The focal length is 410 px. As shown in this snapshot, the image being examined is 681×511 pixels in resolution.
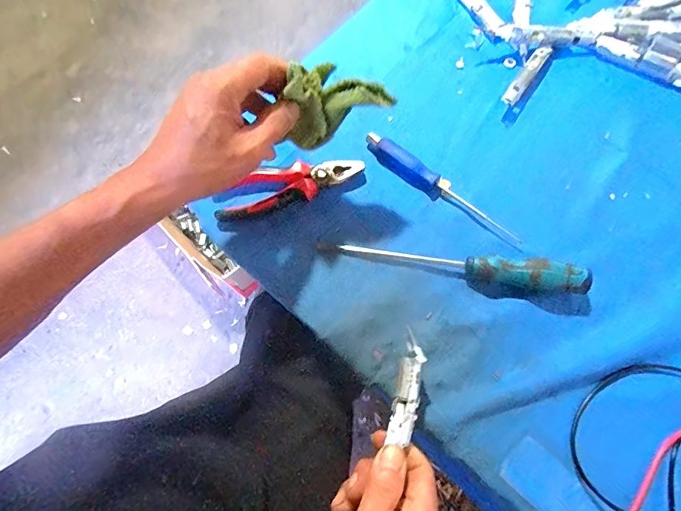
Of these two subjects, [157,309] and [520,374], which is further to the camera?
[157,309]

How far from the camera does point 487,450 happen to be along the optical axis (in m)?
0.35

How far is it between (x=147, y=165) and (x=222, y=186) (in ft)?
0.18

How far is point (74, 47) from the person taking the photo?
1368 millimetres

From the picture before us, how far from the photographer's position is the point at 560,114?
1.525 ft

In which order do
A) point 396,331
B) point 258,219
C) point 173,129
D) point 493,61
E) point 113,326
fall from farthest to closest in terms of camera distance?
point 113,326 > point 493,61 > point 258,219 > point 396,331 > point 173,129

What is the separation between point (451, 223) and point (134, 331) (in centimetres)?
92.2

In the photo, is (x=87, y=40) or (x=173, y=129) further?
(x=87, y=40)

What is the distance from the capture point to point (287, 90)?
326 millimetres

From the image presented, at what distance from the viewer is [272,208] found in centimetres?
42.7

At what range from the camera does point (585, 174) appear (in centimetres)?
43.3

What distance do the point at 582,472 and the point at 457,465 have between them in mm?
100

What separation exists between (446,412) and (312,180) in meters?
0.26

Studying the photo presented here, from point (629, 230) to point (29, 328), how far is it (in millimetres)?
536

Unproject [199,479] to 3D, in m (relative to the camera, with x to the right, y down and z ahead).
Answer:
(-0.147, 0.235, 0.432)

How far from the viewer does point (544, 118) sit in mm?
465

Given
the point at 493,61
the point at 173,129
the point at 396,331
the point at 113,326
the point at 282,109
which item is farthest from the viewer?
the point at 113,326

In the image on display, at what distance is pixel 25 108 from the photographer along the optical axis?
1362 mm

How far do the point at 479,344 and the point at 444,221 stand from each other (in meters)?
0.13

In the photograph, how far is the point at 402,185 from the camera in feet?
1.46

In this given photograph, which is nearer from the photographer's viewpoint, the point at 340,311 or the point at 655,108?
the point at 340,311

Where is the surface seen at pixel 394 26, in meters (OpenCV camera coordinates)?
(0.067, -0.281, 0.507)

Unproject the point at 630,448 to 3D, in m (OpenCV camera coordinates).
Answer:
(0.241, 0.160, 0.339)
